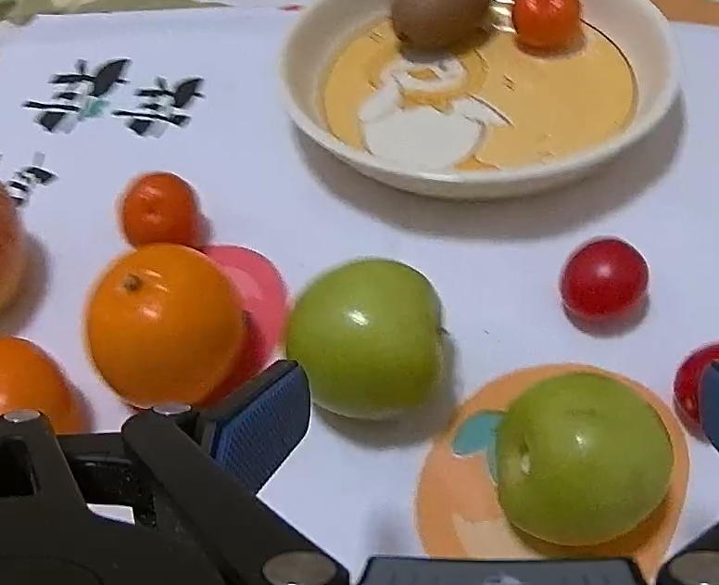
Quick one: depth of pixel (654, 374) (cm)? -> around 23.1 centimetres
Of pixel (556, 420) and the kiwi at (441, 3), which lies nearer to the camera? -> pixel (556, 420)
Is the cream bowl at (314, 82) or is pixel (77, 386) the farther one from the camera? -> the cream bowl at (314, 82)
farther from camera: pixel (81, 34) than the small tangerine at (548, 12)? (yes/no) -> yes
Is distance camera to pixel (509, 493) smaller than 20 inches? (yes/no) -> yes
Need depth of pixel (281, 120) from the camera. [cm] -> around 34.3 centimetres
